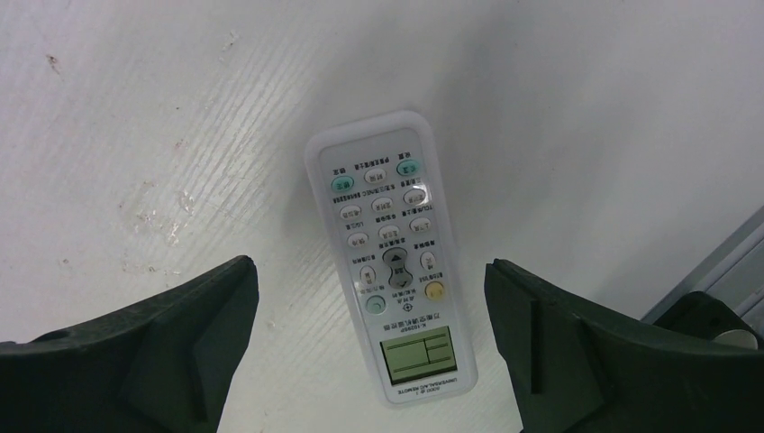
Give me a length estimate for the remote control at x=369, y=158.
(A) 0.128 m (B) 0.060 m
(A)
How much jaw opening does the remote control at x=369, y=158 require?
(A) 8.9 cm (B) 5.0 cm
(B)
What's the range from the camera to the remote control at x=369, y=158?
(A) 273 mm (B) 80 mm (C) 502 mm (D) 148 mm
(D)
